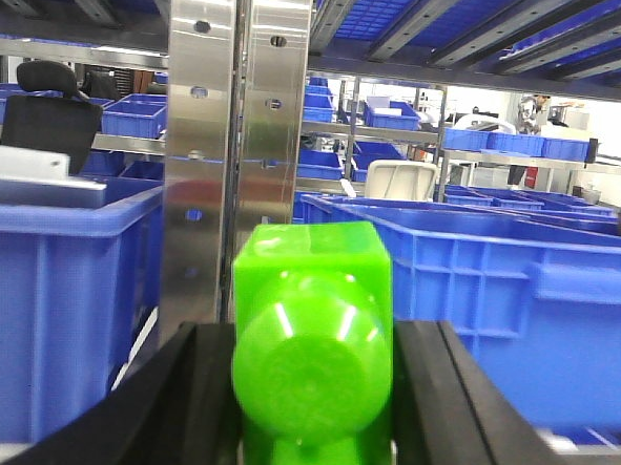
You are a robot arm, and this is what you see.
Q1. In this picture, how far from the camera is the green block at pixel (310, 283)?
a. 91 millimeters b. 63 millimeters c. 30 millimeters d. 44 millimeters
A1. a.

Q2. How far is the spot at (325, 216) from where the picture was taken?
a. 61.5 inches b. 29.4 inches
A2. b.

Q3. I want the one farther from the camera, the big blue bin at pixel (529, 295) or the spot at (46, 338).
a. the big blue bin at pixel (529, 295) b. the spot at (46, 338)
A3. a.

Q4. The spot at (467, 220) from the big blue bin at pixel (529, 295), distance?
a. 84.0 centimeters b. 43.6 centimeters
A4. b.

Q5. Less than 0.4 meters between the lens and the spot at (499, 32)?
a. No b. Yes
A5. a.

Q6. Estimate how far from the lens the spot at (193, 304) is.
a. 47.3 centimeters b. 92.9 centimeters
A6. a.

